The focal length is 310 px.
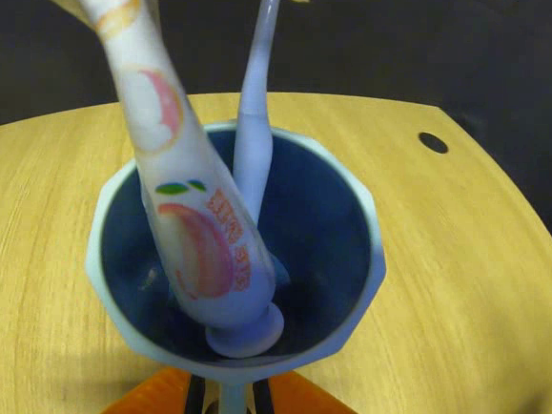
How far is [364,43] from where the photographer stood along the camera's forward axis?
36.2 cm

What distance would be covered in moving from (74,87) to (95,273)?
0.378 metres

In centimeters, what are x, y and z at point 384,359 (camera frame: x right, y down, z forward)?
(9.9, 14.4, 22.1)

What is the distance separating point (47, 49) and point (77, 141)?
0.149m

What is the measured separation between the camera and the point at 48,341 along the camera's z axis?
0.181m

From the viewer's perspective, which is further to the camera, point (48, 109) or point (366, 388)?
point (48, 109)

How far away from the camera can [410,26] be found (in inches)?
12.87

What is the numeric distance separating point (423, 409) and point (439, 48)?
53.0 centimetres

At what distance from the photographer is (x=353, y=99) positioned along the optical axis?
0.450 meters

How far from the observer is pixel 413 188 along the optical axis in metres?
0.356

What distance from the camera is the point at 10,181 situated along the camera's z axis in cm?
27.3

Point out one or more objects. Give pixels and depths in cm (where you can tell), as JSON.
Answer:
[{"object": "toothbrush", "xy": [255, 129], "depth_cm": 8.4}, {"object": "cup", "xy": [331, 261]}, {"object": "toothpaste", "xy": [180, 195]}]

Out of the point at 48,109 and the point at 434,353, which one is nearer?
the point at 434,353

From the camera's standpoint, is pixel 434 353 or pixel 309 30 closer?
pixel 434 353

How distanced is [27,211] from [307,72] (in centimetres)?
41.4

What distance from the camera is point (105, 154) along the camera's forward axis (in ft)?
1.030

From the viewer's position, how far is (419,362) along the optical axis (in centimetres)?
22.1

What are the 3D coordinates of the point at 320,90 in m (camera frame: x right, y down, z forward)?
(0.073, -0.201, 0.432)
